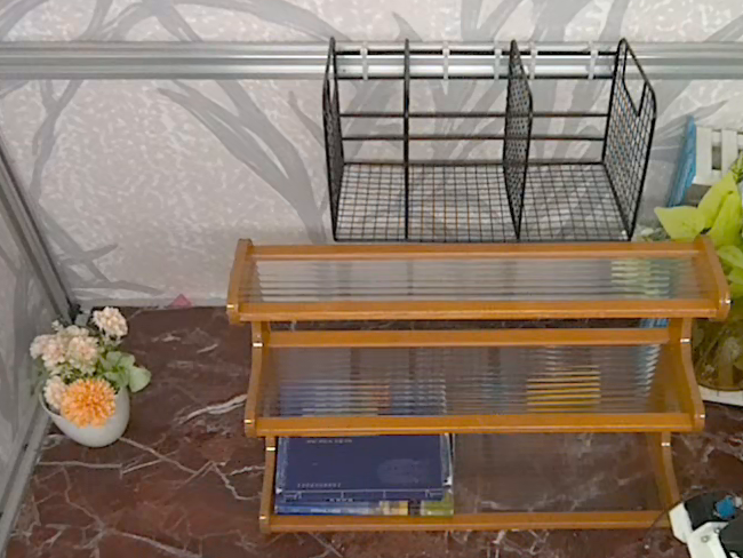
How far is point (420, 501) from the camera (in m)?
0.985
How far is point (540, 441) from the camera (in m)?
1.087
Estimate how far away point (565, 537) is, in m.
0.997
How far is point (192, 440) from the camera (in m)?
1.085
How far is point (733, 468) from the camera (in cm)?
106.4
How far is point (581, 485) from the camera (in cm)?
103.9
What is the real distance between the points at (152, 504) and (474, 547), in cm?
39.4
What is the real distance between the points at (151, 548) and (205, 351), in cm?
30.8
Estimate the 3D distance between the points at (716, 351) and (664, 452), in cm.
19.2
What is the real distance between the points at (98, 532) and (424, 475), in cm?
39.2
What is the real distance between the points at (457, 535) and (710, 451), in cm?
34.6
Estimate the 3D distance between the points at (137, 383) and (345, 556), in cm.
33.5
